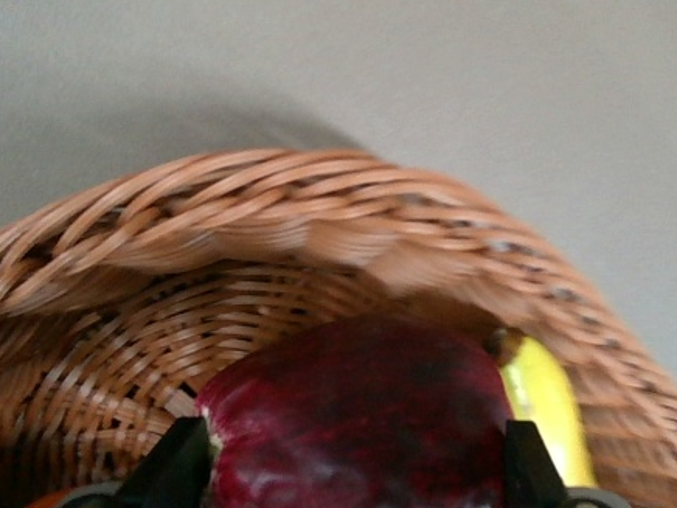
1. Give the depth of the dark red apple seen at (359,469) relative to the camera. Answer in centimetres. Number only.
13.8
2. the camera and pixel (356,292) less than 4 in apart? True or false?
False.
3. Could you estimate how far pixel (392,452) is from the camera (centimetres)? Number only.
13.9
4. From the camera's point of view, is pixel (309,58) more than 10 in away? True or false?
False.
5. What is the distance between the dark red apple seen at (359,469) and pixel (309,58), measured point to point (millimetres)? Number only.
131
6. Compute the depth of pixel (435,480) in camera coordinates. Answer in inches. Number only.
5.4
